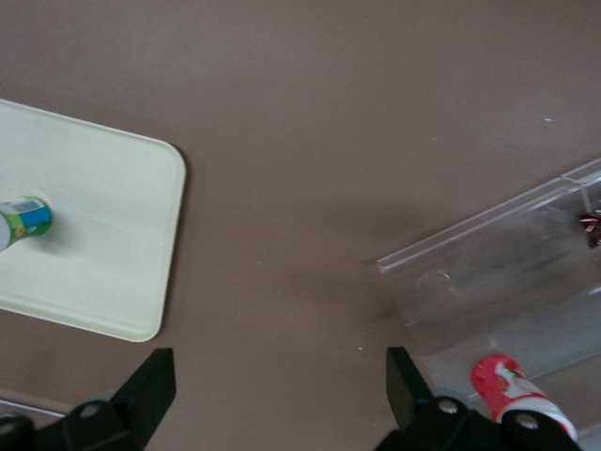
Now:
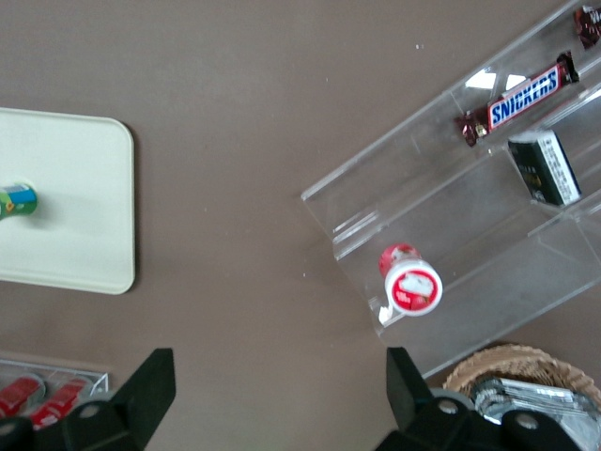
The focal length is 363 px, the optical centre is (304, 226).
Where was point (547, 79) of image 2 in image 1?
out of view
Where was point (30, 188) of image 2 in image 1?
[45, 205]
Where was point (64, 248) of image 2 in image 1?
[77, 280]
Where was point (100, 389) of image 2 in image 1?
hidden
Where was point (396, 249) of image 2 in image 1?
[502, 364]
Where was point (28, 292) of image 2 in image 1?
[24, 323]
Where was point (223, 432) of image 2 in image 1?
out of view
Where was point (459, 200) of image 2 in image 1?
[552, 294]
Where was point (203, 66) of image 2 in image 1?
[288, 96]
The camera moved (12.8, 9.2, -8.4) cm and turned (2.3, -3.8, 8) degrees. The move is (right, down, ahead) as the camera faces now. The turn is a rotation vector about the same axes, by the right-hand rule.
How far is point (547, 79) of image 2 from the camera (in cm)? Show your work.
In image 1: out of view, so can't triangulate
Depth ~ 41.4 cm
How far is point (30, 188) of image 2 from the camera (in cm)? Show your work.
In image 1: (45, 205)
Lens distortion: small
Corrected for the turn = (45, 205) rotated by (-2.3, 3.8, -8) degrees = (80, 253)
Shift in y = 253 - 188 = 65 px
Pixels from centre = 253 - 226 = 27 px
Depth = (focal length * move down - pixels from centre * move ahead) / shift = (363 * 9.2 - 27 * (-8.4)) / 65 = (3339.6 - (-226.8)) / 65 = 3566.4 / 65 = 54.9 cm
